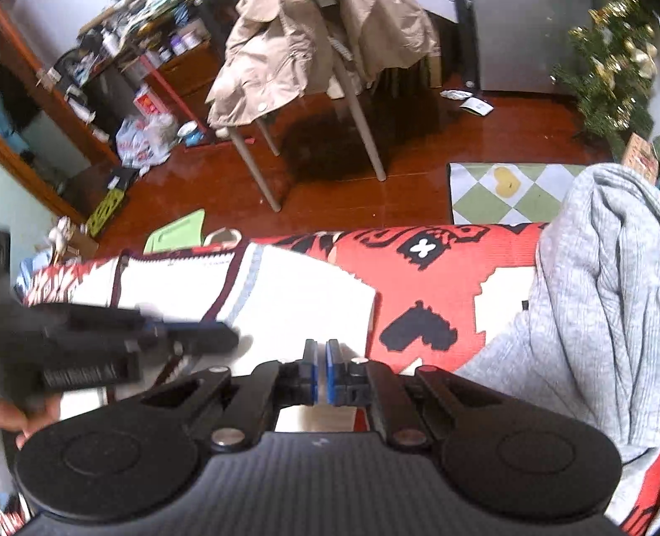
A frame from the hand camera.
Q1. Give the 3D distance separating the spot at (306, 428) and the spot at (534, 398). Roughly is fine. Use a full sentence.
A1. The vector from the spot at (306, 428) to the spot at (534, 398) has a length of 5 inches.

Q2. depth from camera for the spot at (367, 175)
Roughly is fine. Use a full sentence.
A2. In this image, the depth of the spot at (367, 175) is roughly 38 inches.

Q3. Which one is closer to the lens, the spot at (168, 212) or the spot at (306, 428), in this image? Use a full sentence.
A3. When the spot at (168, 212) and the spot at (306, 428) are compared by distance to the camera, the closer is the spot at (306, 428).

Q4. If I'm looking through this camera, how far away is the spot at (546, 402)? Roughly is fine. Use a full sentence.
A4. Measured from the camera, the spot at (546, 402) is 4 inches away.

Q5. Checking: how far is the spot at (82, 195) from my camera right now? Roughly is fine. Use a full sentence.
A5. In camera coordinates, the spot at (82, 195) has a depth of 77 inches.

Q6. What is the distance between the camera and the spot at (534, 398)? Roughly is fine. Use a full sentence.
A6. In this image, the depth of the spot at (534, 398) is roughly 4 inches.

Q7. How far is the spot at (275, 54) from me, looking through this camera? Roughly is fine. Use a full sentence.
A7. From where the picture was taken, the spot at (275, 54) is about 21 inches away.

